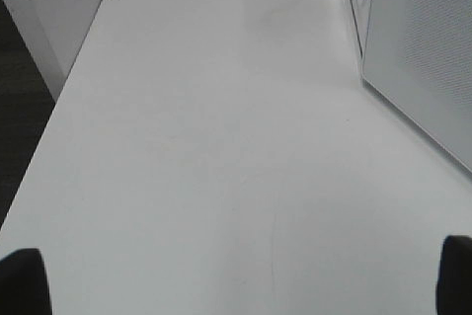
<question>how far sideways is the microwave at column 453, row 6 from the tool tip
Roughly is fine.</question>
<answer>right: 168 mm</answer>
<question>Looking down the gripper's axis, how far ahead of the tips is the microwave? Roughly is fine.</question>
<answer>283 mm</answer>
